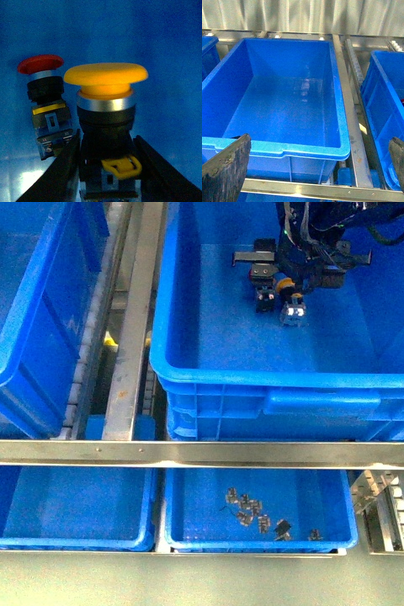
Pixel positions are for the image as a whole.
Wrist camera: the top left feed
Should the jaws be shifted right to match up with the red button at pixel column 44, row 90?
nope

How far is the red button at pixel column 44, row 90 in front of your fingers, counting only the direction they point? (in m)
The red button at pixel column 44, row 90: 0.049 m.

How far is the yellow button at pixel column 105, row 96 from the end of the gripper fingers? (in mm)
It measures 34 mm.

